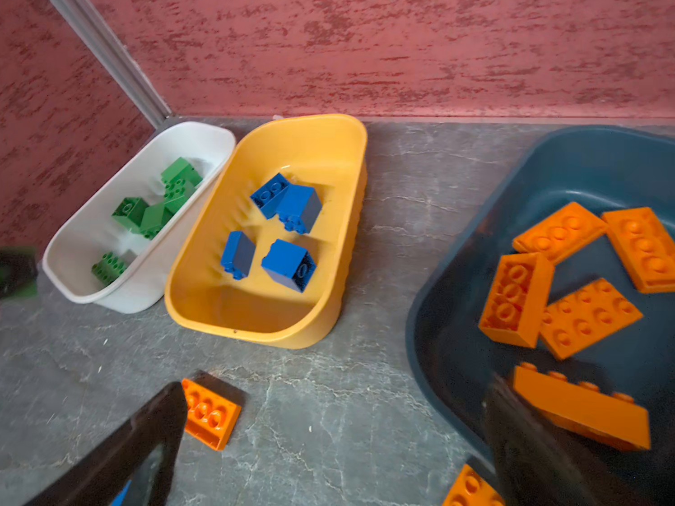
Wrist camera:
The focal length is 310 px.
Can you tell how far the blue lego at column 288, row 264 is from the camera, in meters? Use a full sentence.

Measured from the camera, the blue lego at column 288, row 264 is 0.291 meters away.

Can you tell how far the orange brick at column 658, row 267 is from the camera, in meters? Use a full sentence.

Measured from the camera, the orange brick at column 658, row 267 is 0.222 meters away.

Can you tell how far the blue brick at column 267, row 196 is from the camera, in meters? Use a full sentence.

Measured from the camera, the blue brick at column 267, row 196 is 0.366 meters away.

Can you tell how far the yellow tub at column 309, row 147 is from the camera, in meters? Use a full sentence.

Measured from the camera, the yellow tub at column 309, row 147 is 0.388 meters away.

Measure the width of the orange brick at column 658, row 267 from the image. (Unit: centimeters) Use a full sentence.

The width of the orange brick at column 658, row 267 is 4.0 centimeters.

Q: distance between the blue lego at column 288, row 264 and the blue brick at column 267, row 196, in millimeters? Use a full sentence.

As the crow flies, the blue lego at column 288, row 264 to the blue brick at column 267, row 196 is 107 millimeters.

